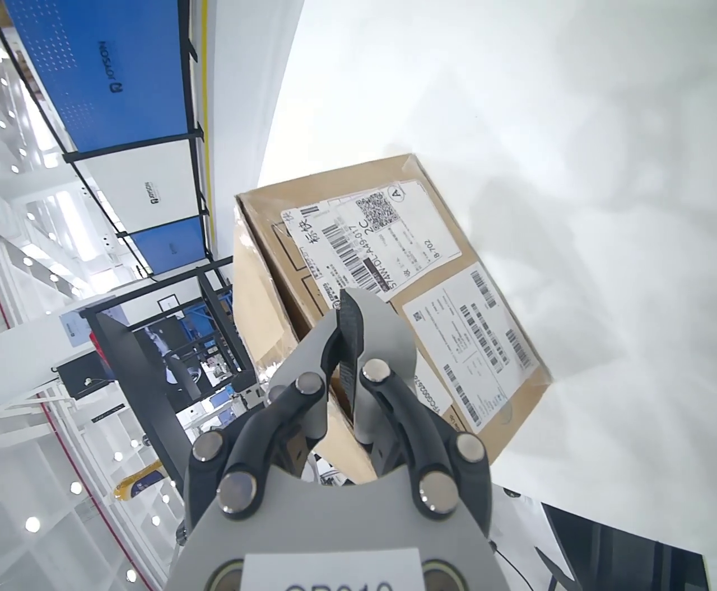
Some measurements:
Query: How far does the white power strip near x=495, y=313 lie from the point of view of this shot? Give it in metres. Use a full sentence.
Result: I can't find the white power strip in this picture.
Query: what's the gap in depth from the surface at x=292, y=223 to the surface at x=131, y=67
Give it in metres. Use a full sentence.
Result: Relative to the camera, the surface at x=131, y=67 is deeper than the surface at x=292, y=223 by 1.56 meters.
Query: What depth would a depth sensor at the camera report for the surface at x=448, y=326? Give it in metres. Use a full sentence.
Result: From the lens, the surface at x=448, y=326 is about 0.21 meters away.
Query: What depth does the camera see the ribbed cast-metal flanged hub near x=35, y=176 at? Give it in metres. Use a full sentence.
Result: I can't tell, because I don't see any ribbed cast-metal flanged hub.
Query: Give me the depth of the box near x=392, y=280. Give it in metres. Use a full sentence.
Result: From the viewpoint of this photo, the box near x=392, y=280 is 0.20 meters away.
